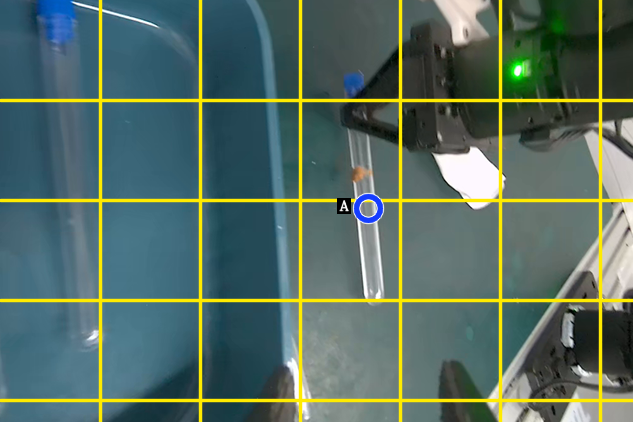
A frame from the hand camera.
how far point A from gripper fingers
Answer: About 23.5 cm.
